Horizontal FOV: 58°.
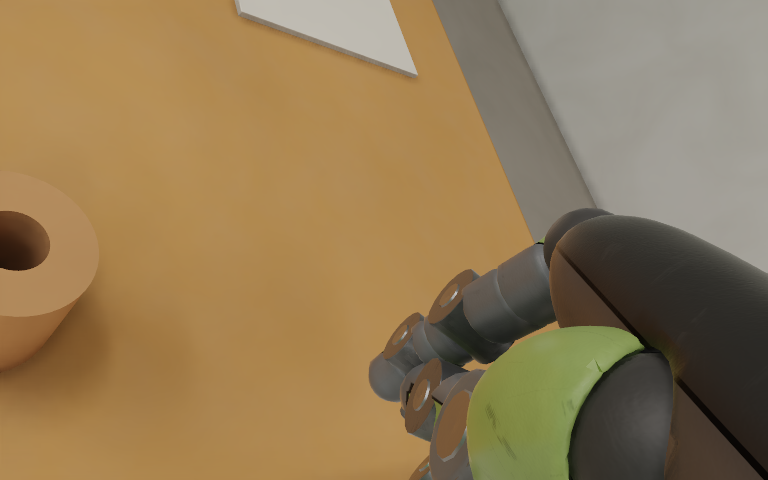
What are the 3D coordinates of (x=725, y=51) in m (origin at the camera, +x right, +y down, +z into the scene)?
(1.175, -0.649, 2.376)

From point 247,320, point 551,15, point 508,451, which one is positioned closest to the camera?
point 508,451

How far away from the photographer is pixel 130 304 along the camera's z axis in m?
0.365

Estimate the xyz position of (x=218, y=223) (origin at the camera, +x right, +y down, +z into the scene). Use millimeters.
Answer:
(-104, -10, 432)

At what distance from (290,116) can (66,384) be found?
27.6 centimetres

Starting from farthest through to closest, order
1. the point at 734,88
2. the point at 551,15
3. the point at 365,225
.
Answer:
the point at 551,15 → the point at 734,88 → the point at 365,225

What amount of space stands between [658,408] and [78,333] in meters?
0.317

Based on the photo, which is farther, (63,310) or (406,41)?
(406,41)

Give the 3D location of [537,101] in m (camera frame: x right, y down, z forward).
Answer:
(0.635, -0.573, 2.855)

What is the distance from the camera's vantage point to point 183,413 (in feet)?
1.157

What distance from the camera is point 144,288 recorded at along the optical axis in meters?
0.376

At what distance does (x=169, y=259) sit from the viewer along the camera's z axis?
1.297ft

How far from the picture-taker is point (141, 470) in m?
0.325

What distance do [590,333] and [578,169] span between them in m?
2.785

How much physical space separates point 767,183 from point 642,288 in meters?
2.459

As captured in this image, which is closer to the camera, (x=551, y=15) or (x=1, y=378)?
(x=1, y=378)

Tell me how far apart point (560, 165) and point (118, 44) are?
2.380 meters

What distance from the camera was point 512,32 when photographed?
3.082 metres

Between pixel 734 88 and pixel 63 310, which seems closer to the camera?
pixel 63 310

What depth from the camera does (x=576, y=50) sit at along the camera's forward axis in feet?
9.279

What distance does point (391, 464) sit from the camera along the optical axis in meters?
0.421

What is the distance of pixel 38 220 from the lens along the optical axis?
29.1 centimetres

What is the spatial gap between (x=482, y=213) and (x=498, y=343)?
1.585 feet
